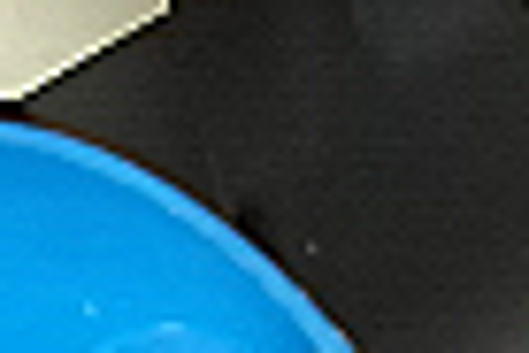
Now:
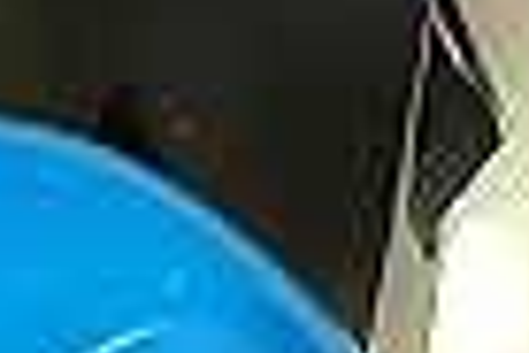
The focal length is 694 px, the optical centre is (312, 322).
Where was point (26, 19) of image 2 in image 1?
[166, 132]
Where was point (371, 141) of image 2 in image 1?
[522, 286]
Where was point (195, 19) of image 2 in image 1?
[341, 147]
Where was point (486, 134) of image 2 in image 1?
out of view
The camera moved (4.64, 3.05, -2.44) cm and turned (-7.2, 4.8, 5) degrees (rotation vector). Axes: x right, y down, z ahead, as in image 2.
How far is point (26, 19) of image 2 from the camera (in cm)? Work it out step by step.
In image 1: (166, 132)
Lens distortion: small
With the camera's turn undone = (166, 132) rotated by (7.2, -4.8, -5) degrees = (75, 46)
Shift in x = 75 - 26 = 49 px
Pixels from centre = 75 - 312 = -237 px
Depth = (focal length × move right - pixels from centre × move ahead) / shift = (694 × 4.64 - (-237) × (-2.44)) / 49 = (3220.16 - 578.28) / 49 = 2641.88 / 49 = 53.9 cm
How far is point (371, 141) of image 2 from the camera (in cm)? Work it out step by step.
In image 1: (522, 286)
Lens distortion: small
With the camera's turn undone = (522, 286) rotated by (7.2, -4.8, -5) degrees = (455, 184)
Shift in x = 455 - 371 = 84 px
Pixels from centre = 455 - 312 = 143 px
Depth = (focal length × move right - pixels from centre × move ahead) / shift = (694 × 4.64 - 143 × (-2.44)) / 84 = (3220.16 - (-348.92)) / 84 = 3569.08 / 84 = 42.5 cm
